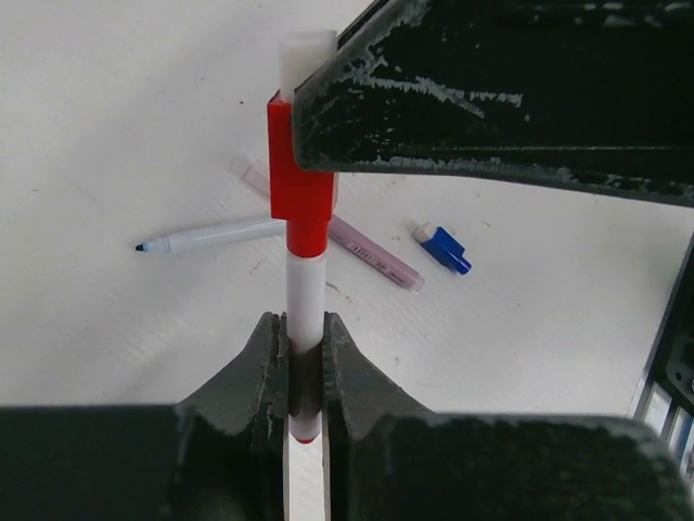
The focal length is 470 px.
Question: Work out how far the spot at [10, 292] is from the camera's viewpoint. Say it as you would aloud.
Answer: one hundred ninety-six millimetres

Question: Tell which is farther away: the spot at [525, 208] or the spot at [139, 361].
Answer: the spot at [525, 208]

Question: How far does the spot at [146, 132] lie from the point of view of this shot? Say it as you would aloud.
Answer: two hundred thirty-seven millimetres

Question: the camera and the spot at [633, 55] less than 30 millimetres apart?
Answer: no

